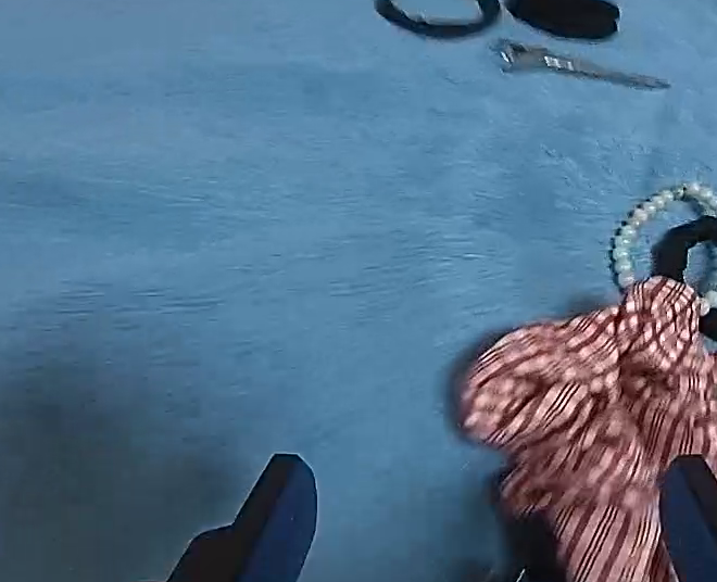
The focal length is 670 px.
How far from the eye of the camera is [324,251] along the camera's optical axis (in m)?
0.207

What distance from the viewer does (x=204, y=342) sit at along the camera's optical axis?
187 mm

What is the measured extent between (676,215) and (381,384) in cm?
13.3

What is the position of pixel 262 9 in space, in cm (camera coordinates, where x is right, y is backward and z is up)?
(-4.8, -28.7, 12.8)

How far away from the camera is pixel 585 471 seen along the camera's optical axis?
145 millimetres

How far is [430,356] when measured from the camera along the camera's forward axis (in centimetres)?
19.0

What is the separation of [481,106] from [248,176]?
0.316ft

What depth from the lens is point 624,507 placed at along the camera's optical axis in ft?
0.464

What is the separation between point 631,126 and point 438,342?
5.52 inches

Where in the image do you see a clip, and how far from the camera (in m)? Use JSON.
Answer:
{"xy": [583, 67], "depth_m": 0.274}

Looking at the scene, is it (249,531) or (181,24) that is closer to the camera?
(249,531)

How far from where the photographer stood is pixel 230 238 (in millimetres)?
207

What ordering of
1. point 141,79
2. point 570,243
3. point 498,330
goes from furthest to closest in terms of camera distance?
point 141,79 → point 570,243 → point 498,330

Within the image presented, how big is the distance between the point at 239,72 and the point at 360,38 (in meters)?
0.056

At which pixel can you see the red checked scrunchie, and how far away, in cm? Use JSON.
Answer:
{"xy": [605, 426], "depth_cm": 15.0}

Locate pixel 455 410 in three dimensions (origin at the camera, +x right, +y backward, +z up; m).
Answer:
(0.026, -0.181, -0.033)

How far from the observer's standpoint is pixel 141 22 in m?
0.275

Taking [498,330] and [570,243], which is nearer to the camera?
[498,330]

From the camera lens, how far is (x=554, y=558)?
6.13 inches
